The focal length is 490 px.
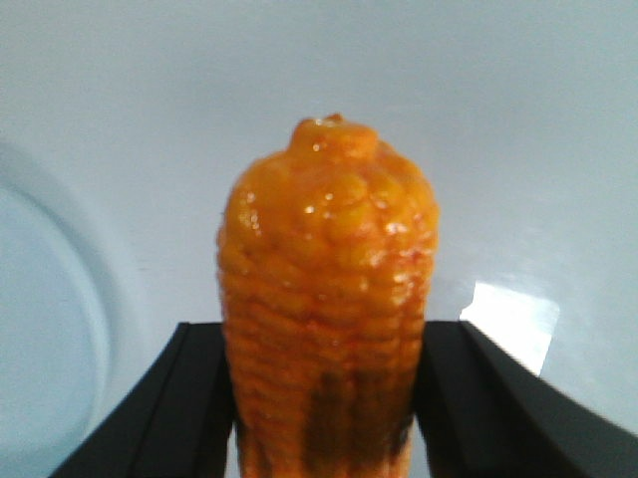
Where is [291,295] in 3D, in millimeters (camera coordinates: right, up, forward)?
(-4, -12, 87)

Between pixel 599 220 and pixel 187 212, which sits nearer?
pixel 599 220

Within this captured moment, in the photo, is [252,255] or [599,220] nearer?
[252,255]

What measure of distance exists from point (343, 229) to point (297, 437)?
4.3 centimetres

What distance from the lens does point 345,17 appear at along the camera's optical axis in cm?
19.6

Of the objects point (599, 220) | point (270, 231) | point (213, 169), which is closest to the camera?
point (270, 231)

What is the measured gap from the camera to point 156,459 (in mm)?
74

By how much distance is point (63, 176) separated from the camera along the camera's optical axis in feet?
0.773

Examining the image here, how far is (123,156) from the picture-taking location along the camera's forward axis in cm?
22.8

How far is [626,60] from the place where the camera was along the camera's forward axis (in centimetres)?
18.0

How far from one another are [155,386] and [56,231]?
0.184 meters

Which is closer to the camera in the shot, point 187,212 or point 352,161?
point 352,161

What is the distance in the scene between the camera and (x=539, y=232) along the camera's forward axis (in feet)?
0.649

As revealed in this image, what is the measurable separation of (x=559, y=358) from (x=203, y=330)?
0.537 feet

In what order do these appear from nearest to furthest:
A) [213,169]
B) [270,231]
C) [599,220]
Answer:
[270,231] → [599,220] → [213,169]

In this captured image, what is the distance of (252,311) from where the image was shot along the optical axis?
9.1 cm

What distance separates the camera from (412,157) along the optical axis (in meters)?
0.202

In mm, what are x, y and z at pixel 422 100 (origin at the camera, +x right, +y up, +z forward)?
(42, 51, 197)

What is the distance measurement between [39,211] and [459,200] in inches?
7.79

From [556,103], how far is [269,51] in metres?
0.115

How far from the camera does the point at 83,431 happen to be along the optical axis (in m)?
0.256

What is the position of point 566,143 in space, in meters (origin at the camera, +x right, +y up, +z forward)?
(0.096, 0.032, 0.189)
